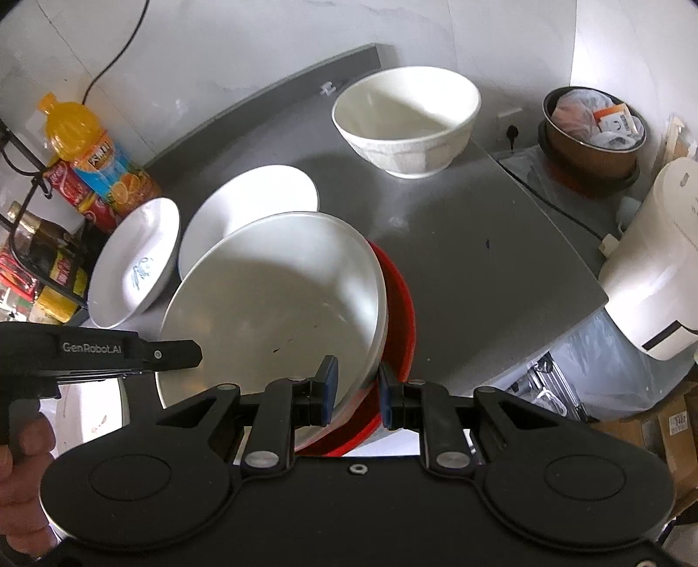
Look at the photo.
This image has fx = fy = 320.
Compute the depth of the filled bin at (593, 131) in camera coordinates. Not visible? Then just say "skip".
~0.433 meters

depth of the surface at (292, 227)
~0.185 meters

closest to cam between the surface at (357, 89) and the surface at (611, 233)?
the surface at (357, 89)

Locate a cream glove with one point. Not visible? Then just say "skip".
skip

